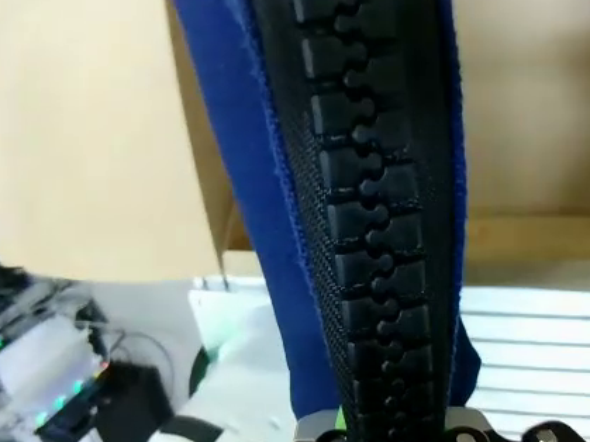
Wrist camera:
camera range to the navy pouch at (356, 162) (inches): 2.7
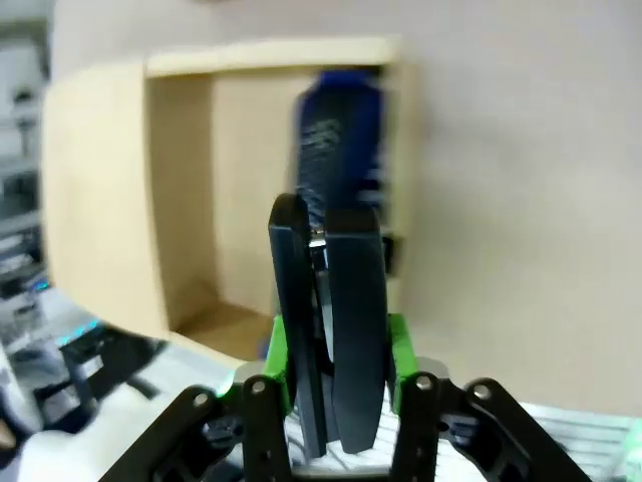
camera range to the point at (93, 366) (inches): 62.6
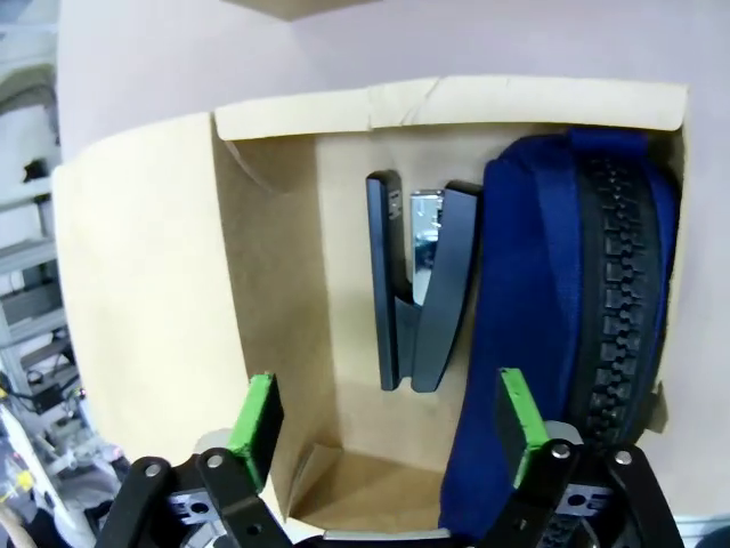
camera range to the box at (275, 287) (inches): 8.4
